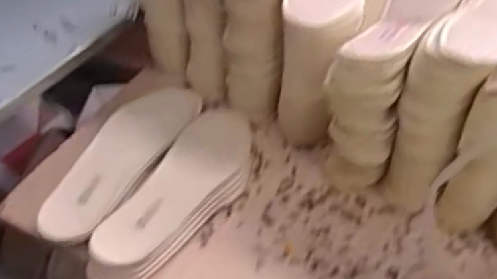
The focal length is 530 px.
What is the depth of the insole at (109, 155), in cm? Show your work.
Edges: (178, 87), (45, 239)
Physical span: about 23.6 cm
Span in pixels = sqrt((178 - 45)^2 + (239 - 87)^2) = 202 px
Distance from the camera = focal length * physical span / span in pixels = 530 * 23.6 / 202 = 61.9 cm
